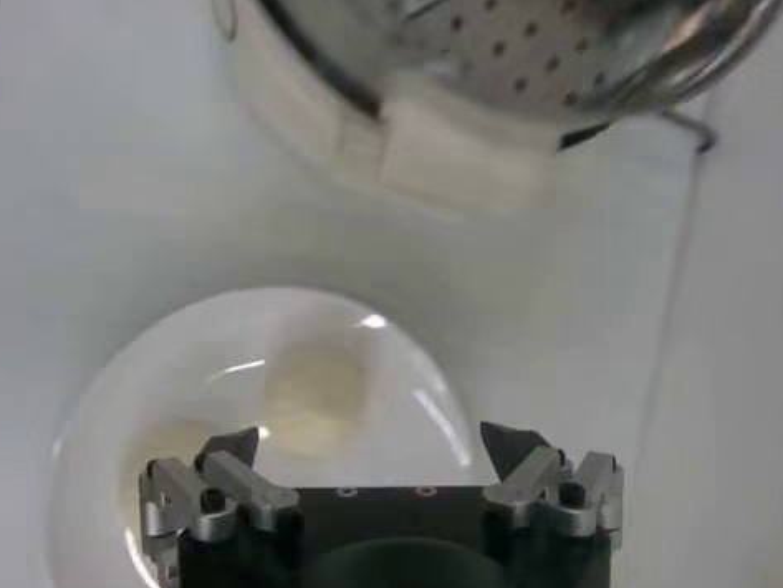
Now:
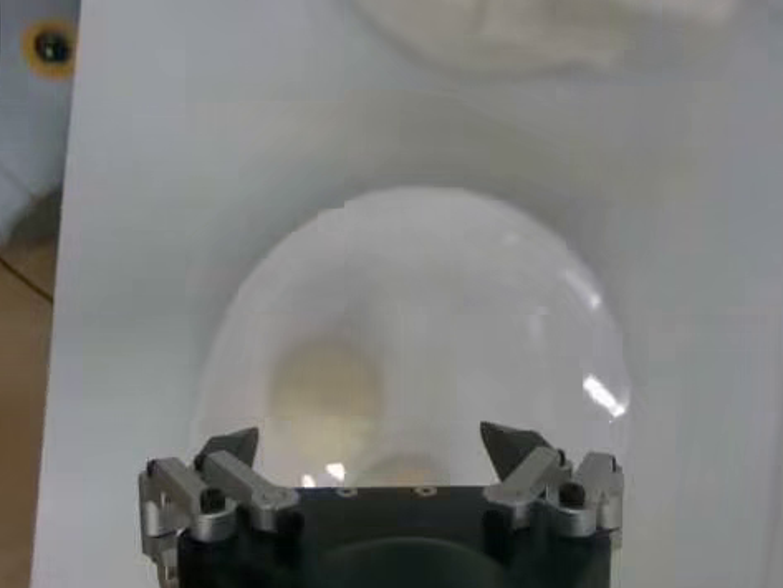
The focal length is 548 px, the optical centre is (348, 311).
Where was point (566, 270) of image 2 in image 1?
[428, 374]
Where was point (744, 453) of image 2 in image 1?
hidden
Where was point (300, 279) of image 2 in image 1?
[169, 359]
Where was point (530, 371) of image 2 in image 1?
[387, 463]
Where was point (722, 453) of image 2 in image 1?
hidden
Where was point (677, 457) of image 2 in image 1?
hidden
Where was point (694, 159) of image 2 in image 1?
[564, 279]
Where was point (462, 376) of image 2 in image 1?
[321, 463]
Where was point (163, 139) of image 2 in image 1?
[50, 210]
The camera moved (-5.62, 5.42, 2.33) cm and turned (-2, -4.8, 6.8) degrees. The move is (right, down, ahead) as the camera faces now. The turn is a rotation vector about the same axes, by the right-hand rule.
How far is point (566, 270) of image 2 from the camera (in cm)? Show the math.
Match in image 1: (428, 374)
Lens distortion: small
With the camera's turn undone = (428, 374) rotated by (2, 4.8, -6.8) degrees = (481, 343)
Shift in x = 481 - 566 = -85 px
Pixels from centre = 481 - 348 = 133 px
Depth = (focal length · move right - pixels from centre · move ahead) / shift = (548 · (-5.62) - 133 · 2.33) / (-85) = (-3079.76 - 309.89) / (-85) = -3389.65 / (-85) = 39.9 cm
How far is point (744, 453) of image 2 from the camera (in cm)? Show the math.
Match in image 1: hidden, so can't triangulate
Estimated depth ≈ 46.3 cm
